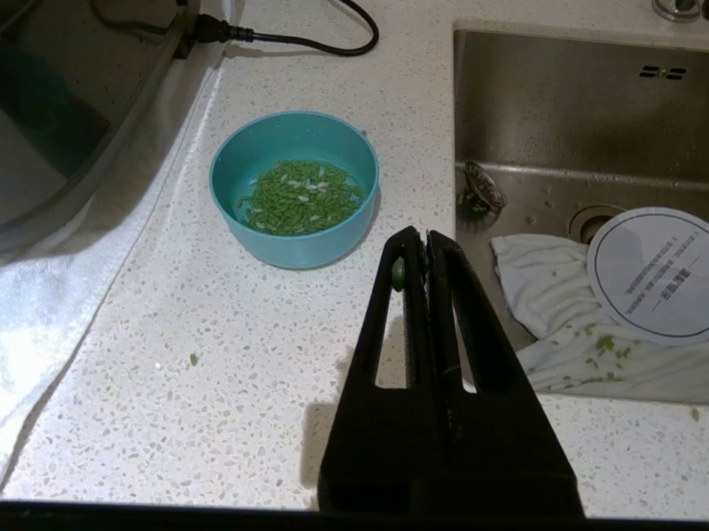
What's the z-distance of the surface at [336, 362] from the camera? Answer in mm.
~308 millimeters.
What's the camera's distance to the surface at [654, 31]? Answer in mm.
~494 millimeters.
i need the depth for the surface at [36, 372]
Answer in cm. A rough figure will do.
~30 centimeters.
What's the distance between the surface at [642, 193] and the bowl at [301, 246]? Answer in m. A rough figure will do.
~0.56 meters.
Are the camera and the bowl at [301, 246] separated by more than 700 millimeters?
No.
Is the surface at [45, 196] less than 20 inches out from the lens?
Yes.
